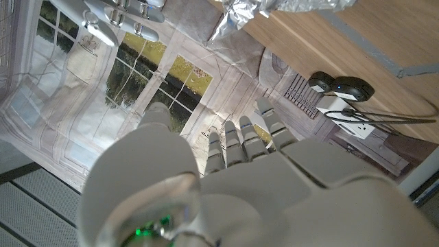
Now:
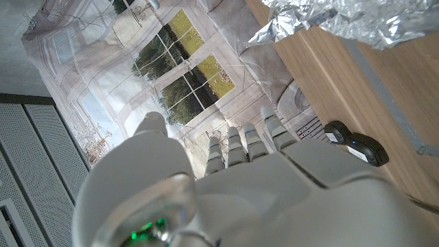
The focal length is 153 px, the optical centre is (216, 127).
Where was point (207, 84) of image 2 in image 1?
[185, 86]
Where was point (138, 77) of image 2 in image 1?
[115, 108]
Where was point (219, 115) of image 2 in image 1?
[208, 111]
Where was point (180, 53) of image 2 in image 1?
[147, 67]
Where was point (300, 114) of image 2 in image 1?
[282, 77]
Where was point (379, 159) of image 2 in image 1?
[366, 93]
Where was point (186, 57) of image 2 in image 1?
[154, 69]
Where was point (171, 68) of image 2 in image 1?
[144, 86]
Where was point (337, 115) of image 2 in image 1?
[316, 67]
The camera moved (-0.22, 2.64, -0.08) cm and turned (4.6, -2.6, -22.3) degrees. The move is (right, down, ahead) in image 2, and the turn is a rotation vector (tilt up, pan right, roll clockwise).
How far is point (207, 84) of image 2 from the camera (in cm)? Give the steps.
Same point in image 1: (185, 86)
Lens distortion: small
Corrected for the turn = (185, 86) rotated by (-4.6, 2.6, 22.3) degrees = (208, 92)
Parallax in y = 92 - 84 = 8 px, too small to triangulate
Estimated depth ≈ 52.0 cm
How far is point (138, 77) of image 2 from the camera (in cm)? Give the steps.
Same point in image 1: (115, 108)
Lens distortion: small
Corrected for the turn = (115, 108) rotated by (-4.6, 2.6, 22.3) degrees = (138, 86)
Parallax in y = 86 - 77 = 9 px, too small to triangulate
Estimated depth ≈ 55.9 cm
